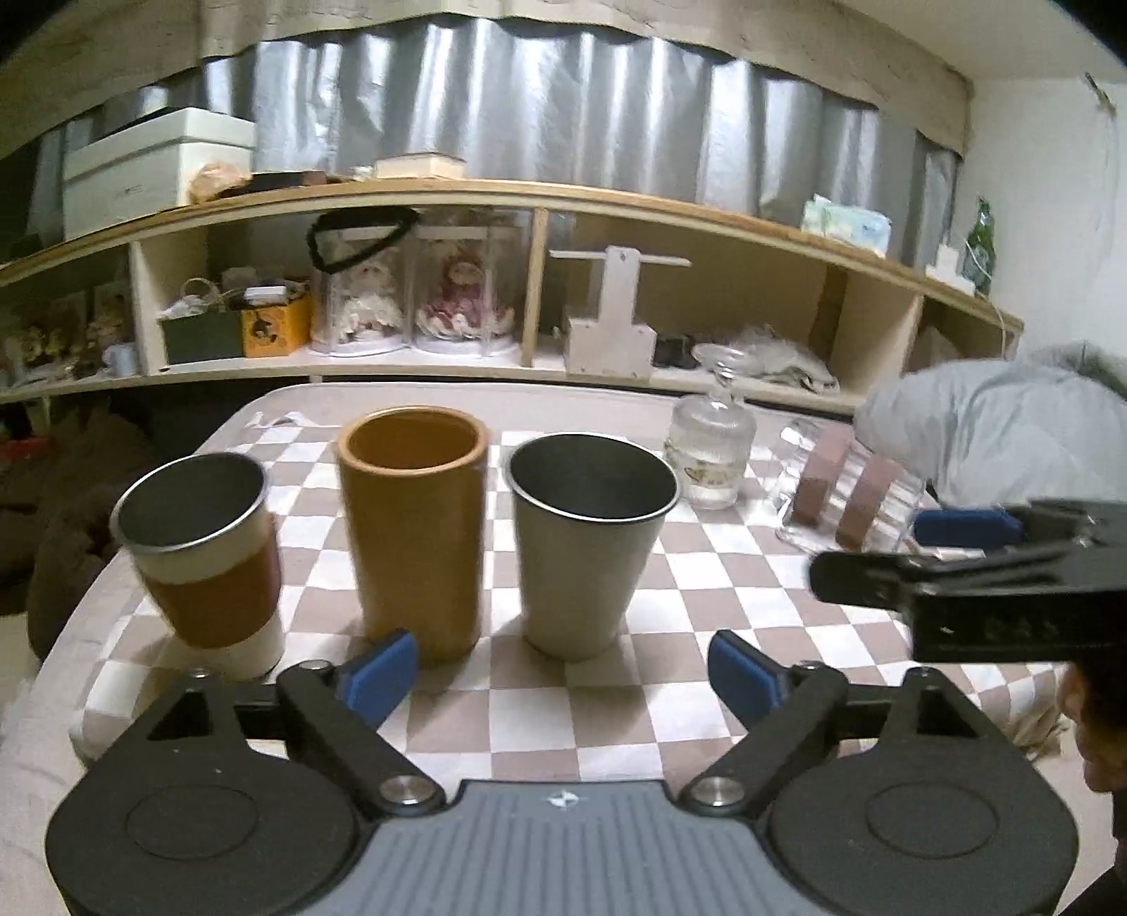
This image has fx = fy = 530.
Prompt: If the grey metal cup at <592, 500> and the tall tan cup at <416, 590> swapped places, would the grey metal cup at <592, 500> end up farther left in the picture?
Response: Yes.

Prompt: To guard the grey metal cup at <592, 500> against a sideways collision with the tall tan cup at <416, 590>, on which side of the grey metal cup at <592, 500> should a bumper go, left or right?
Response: Left.

